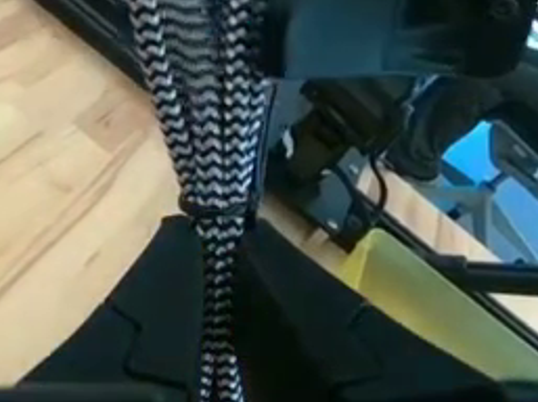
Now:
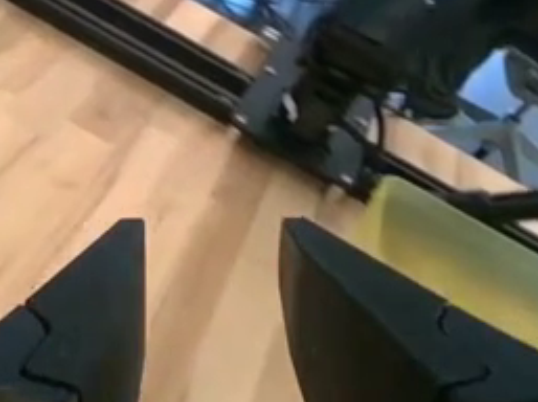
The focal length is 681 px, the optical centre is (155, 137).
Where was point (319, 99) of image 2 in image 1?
[317, 141]
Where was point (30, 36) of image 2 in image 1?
[44, 32]
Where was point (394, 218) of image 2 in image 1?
[374, 270]
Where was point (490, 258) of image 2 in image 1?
[461, 324]
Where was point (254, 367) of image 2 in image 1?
hidden
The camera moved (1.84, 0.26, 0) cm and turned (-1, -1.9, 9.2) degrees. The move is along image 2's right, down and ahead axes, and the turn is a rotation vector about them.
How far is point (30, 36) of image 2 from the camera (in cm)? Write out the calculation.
Same point in image 1: (44, 32)
Lens distortion: small
Without the rotation = (44, 32) rotated by (1, 1.9, -9.2) degrees = (50, 38)
Parallax in x = 50 − 30 = 20 px
Pixels from centre = 50 − 155 = -105 px
Depth = (focal length × move right − pixels from centre × move ahead) / parallax = (681 × 1.84 − (-105) × 0) / 20 = (1253.04 − 0) / 20 = 1253.04 / 20 = 62.7 cm
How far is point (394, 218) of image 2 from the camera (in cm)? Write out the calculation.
Same point in image 1: (374, 270)
Lens distortion: small
Without the rotation = (374, 270) rotated by (1, 1.9, -9.2) degrees = (416, 220)
Parallax in x = 416 − 394 = 22 px
Pixels from centre = 416 − 155 = 261 px
Depth = (focal length × move right − pixels from centre × move ahead) / parallax = (681 × 1.84 − 261 × 0) / 22 = (1253.04 − 0) / 22 = 1253.04 / 22 = 57.0 cm
